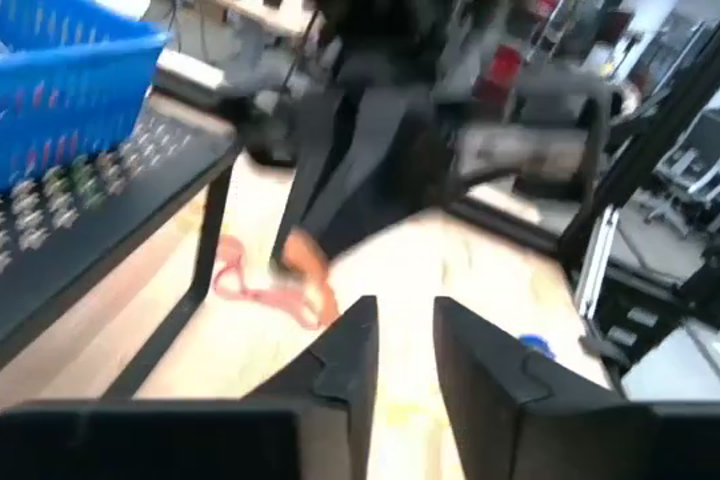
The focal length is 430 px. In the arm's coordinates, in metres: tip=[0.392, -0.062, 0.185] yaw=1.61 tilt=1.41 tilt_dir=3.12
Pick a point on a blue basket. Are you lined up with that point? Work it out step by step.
Blue basket: at (40, 104)
Going straight down, the gripper lands: below the picture
Offset right in the picture ≈ -0.135 m
Offset up in the picture ≈ 0.074 m
Picture right, in the arm's axes = (cos(yaw), sin(yaw)) = (cos(1.61), sin(1.61)) = (-0.039, 0.999)
Picture up, in the arm's axes = (-sin(yaw), cos(yaw)) = (-0.999, -0.039)
Move = offset right · picture right + offset up · picture up = -0.135 · (-0.039, 0.999) + 0.074 · (-0.999, -0.039) = (-0.069, -0.138) m
Target = tip + move = (0.392, -0.062) + (-0.069, -0.138) = (0.323, -0.200) m
Distance to move = √((-0.069)² + (-0.138)²) = 0.154 m
Lined up (within 0.02 m)? 0.154 ≥ 0.02, so no
